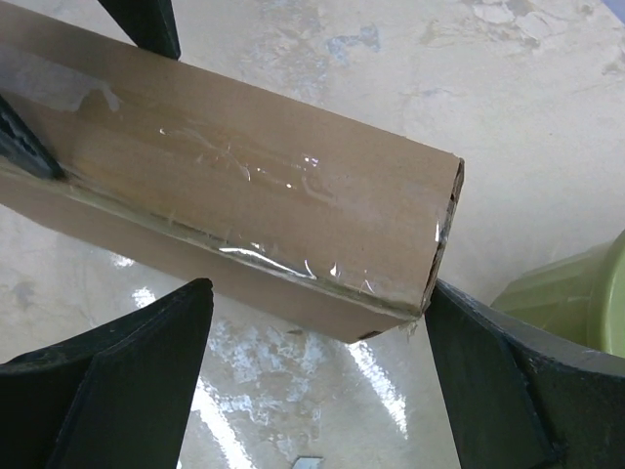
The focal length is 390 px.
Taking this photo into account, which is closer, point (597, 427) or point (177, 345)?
point (597, 427)

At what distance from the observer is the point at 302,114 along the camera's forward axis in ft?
0.455

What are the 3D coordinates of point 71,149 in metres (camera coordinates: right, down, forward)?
(-0.084, -0.031, 0.129)

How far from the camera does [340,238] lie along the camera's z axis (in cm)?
12.3

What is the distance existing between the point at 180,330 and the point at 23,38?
0.131m

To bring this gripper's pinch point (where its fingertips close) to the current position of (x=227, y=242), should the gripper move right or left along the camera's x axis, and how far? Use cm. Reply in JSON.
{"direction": "left", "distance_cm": 2.8}

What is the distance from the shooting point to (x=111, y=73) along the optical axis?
0.470 ft

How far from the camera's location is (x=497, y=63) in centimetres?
38.5

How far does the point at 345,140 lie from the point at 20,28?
13.4cm

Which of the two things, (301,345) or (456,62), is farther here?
(456,62)

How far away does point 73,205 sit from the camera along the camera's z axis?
5.55 inches

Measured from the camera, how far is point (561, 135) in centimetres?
37.0

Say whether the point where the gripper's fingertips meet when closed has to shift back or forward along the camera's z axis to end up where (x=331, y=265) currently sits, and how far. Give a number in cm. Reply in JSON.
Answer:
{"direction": "back", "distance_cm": 2.9}

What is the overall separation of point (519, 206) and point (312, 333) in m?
0.220

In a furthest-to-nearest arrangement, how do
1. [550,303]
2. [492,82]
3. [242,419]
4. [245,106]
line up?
[492,82]
[242,419]
[550,303]
[245,106]

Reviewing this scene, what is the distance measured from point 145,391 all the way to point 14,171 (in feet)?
0.299

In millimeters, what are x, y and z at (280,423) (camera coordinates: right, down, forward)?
(-31, 142, 297)

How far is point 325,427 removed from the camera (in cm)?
29.8

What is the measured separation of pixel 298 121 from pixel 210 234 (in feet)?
0.168

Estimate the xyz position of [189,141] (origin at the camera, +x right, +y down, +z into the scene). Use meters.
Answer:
(-0.046, -0.035, 0.134)

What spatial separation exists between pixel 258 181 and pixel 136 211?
0.137 ft

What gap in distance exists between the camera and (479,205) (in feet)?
1.143

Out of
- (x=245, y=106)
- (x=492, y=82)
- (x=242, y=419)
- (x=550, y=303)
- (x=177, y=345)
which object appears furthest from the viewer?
(x=492, y=82)

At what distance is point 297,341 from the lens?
311mm

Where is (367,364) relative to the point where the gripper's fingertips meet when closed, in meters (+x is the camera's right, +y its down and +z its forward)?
(0.040, 0.083, 0.161)

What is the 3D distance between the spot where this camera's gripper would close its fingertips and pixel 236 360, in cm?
18.6

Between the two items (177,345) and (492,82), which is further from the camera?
(492,82)
